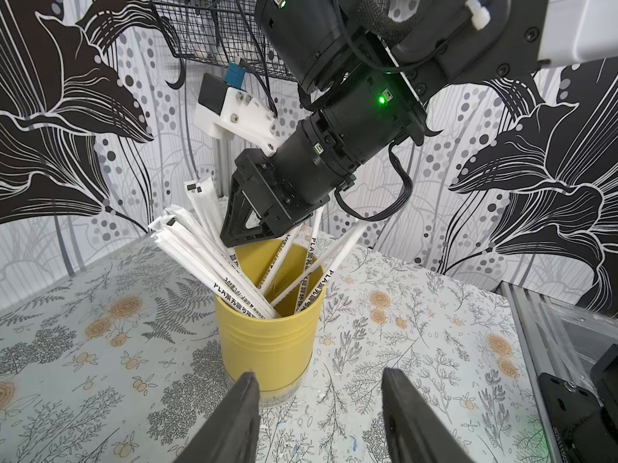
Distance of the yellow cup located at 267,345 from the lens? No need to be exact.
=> 24 cm
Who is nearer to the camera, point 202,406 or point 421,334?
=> point 202,406
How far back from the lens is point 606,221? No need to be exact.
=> 44 cm
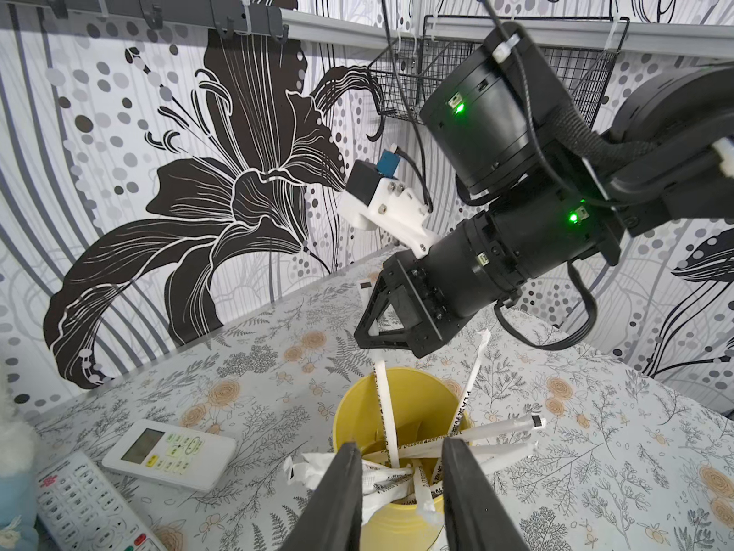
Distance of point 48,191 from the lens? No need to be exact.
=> 38 cm
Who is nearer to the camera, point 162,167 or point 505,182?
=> point 505,182
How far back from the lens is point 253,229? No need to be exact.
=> 56 cm
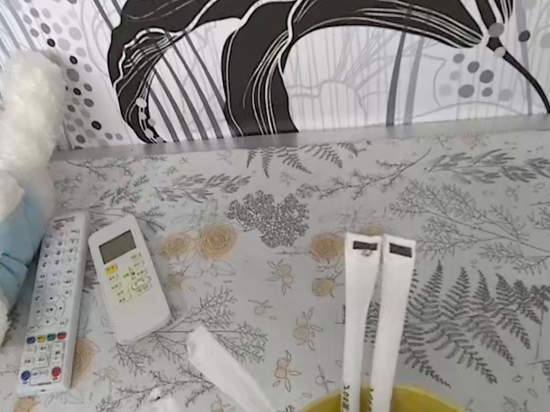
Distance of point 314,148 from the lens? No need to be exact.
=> 59 cm
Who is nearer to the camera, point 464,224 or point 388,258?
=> point 388,258
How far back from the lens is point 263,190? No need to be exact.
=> 57 cm
